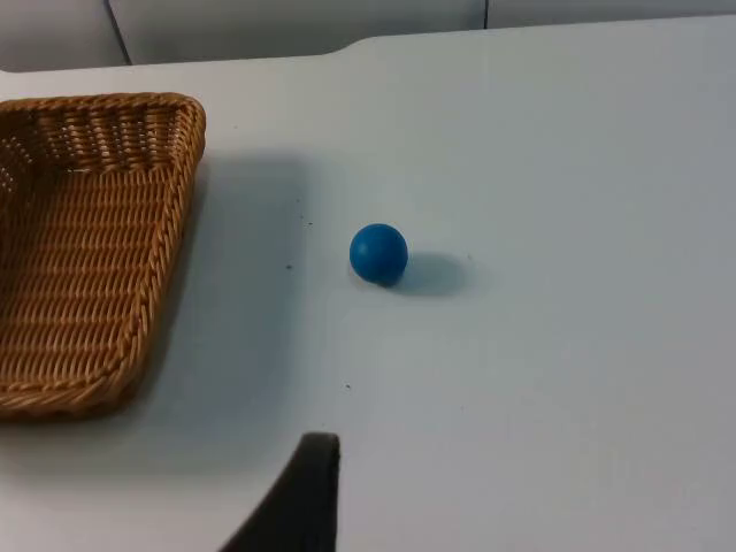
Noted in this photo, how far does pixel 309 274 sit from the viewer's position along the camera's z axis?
504 mm

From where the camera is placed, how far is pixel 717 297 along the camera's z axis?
1.513 ft

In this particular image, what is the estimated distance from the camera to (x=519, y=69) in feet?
2.141

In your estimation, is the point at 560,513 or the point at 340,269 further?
the point at 340,269

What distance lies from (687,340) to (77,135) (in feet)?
1.570

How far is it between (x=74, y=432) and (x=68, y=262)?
144 millimetres

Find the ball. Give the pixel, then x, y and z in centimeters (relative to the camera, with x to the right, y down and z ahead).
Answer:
[378,254], at (0.8, -2.7, 46.5)

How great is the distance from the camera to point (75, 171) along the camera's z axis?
0.588 m

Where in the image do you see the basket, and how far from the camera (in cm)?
[81, 246], 52.8 cm

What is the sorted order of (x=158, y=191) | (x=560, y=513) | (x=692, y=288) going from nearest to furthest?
1. (x=560, y=513)
2. (x=692, y=288)
3. (x=158, y=191)

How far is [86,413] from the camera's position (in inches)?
17.19

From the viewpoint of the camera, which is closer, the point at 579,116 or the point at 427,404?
the point at 427,404

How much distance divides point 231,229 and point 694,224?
34.0cm

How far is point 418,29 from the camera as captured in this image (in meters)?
0.734

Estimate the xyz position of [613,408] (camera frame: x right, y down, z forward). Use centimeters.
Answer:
(14.4, 6.7, 41.4)

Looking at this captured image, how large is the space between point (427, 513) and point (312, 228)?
24.1cm

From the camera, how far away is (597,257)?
493 mm

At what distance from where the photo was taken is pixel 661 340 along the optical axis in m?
0.442

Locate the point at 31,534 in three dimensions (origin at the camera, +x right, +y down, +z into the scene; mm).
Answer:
(-186, 132, 391)
